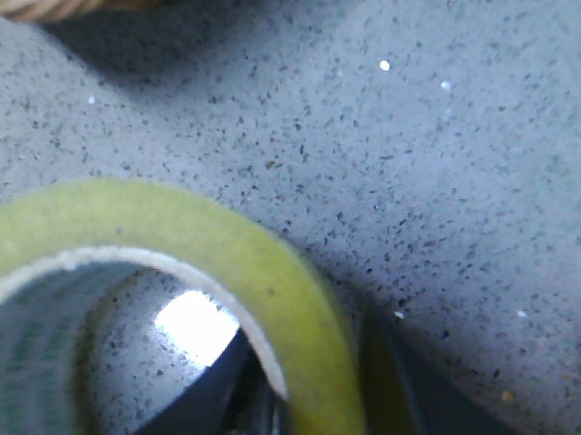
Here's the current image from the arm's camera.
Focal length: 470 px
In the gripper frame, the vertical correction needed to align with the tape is four centimetres up.
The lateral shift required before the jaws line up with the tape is five centimetres left.
